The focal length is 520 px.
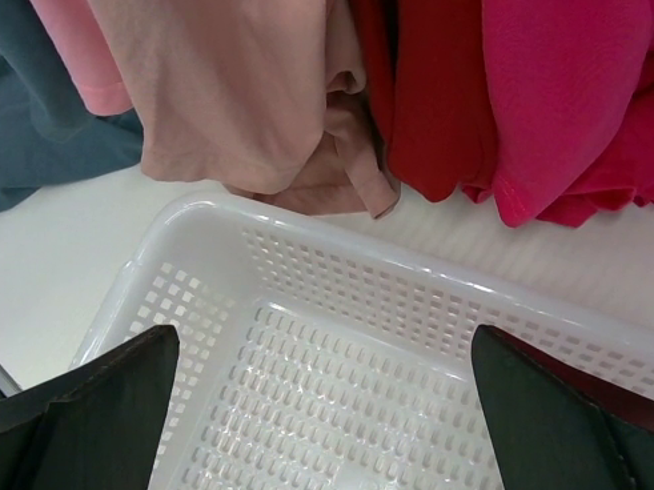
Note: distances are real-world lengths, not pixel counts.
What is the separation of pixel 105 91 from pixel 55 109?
7.1 cm

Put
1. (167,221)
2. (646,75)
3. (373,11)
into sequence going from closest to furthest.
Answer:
1. (373,11)
2. (167,221)
3. (646,75)

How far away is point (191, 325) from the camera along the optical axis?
361 millimetres

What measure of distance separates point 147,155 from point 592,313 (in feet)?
0.792

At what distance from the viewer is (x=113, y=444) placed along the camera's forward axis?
0.342 ft

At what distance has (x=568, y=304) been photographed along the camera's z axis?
0.262 meters

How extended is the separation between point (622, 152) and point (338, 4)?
0.214 m

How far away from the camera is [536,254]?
0.374 metres

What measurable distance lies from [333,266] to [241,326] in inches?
4.52

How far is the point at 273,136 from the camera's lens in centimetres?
30.1

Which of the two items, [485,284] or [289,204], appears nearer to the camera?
[485,284]

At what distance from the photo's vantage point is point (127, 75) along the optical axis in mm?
238

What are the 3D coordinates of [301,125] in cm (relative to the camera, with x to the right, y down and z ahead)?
(-1.5, -7.0, 31.3)

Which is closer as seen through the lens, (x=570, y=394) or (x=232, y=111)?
(x=570, y=394)

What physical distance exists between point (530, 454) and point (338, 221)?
31.8 centimetres

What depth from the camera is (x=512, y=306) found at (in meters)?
0.267

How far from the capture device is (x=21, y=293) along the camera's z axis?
1.507ft

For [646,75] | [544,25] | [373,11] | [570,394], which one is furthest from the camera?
[646,75]

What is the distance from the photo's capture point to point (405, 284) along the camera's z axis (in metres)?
0.295

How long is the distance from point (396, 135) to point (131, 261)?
182mm

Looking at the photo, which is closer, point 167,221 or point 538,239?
point 167,221

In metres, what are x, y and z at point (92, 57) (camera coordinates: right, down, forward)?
(-0.121, -0.097, 0.273)

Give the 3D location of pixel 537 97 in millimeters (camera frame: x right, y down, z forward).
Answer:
(95, -66, 236)
